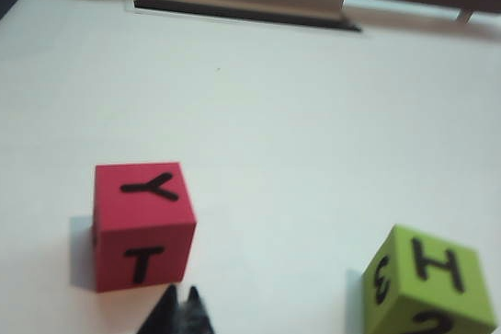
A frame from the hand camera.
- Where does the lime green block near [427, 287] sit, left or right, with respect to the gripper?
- Right
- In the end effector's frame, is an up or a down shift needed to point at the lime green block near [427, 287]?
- Down
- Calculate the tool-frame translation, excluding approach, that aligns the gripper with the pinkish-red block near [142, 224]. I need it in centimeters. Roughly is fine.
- Left 3cm, down 6cm
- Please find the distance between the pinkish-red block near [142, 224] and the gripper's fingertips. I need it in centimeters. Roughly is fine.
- 12cm
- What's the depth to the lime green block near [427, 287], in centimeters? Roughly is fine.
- 22cm
